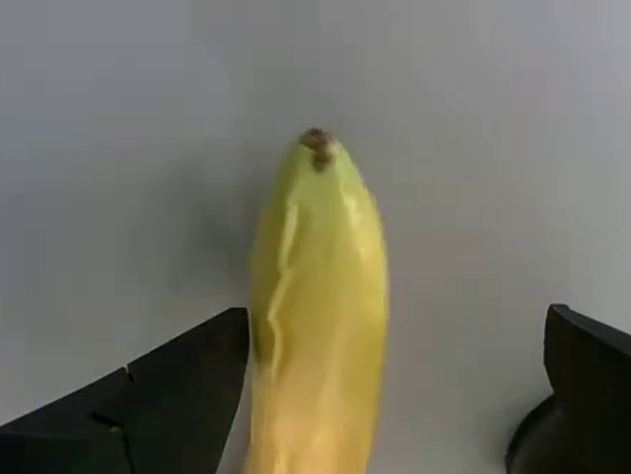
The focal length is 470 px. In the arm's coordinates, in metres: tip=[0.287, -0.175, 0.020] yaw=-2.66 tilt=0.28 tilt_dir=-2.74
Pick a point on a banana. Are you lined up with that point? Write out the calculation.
Banana: at (316, 328)
Where the gripper would land: (374, 284)
Gap right in the image ≈ -0.022 m
Gap up in the image ≈ 0.007 m (measured parallel to the ground, though from here the point appears below the landing spot)
Image right, in the arm's axes = (cos(yaw), sin(yaw)) = (cos(-2.66), sin(-2.66)) = (-0.886, -0.463)
Image up, in the arm's axes = (-sin(yaw), cos(yaw)) = (0.463, -0.886)
Move = gap right × image right + gap up × image up = -0.022 × (-0.886, -0.463) + 0.007 × (0.463, -0.886) = (0.023, 0.004) m
Target = tip + move = (0.287, -0.175) + (0.023, 0.004) = (0.310, -0.171) m
Length of the move = √(0.023² + 0.004²) = 0.023 m
Lined up (within 0.02 m)? 0.023 ≥ 0.02, so no
